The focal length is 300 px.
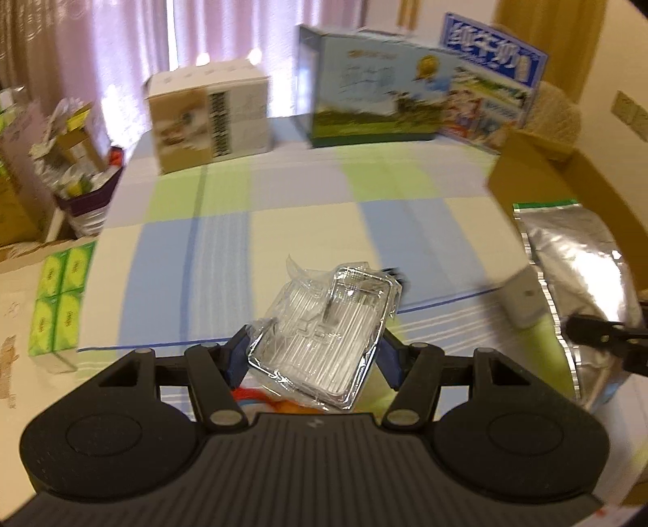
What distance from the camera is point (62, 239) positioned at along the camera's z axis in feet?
2.46

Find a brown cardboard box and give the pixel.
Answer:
(523, 170)

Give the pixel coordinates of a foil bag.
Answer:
(575,276)

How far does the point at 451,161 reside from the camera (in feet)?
1.71

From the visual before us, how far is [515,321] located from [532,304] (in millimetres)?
29

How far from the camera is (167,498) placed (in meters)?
0.03

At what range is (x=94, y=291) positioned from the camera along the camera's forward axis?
0.28 metres

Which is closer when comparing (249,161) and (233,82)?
(233,82)

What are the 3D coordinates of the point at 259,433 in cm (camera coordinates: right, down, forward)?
(-1.2, 3.7, 5.5)

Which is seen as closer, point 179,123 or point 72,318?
point 179,123

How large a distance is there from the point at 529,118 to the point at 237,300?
0.83 metres

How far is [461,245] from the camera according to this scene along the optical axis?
0.38m

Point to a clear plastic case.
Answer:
[320, 345]

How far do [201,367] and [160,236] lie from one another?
30.5 cm

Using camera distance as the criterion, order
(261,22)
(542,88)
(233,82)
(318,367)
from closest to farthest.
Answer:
(318,367) → (233,82) → (542,88) → (261,22)

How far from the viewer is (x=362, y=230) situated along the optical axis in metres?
0.38

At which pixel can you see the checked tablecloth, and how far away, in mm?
[284,227], 366 mm

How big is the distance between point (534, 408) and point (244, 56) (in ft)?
4.75

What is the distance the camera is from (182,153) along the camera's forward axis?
0.40 m

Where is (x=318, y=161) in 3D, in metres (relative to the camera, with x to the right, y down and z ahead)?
(0.004, -0.153, 0.464)

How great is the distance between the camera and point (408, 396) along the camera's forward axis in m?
0.07
